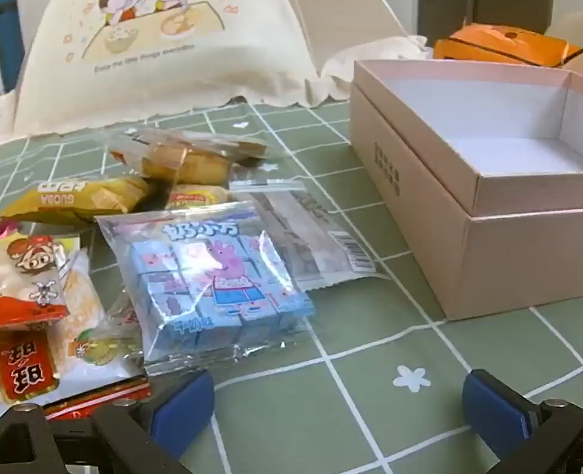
**Question:** Please give distance of point (239,354) from point (235,400).
A: 1.4 inches B: 2.5 inches C: 0.7 inches D: 4.5 inches
**Answer:** C

**Question:** Compare point (571,98) with point (239,354): which one is closer to the camera?
A: point (239,354) B: point (571,98)
**Answer:** A

**Question:** Estimate how far from the lens point (337,239) is.
A: 8.7 inches B: 4.5 inches
**Answer:** A

**Question:** Point (155,94) further away than point (526,1)?
A: Yes B: No
**Answer:** B

**Question:** I need to know which is nearer the camera, point (235,400) or point (283,107).
A: point (283,107) B: point (235,400)
**Answer:** B

**Question:** Could you tell me how far apart point (283,107) and point (155,94) really are?
A: 23.0 inches B: 14.1 inches C: 5.3 inches D: 8.7 inches
**Answer:** C

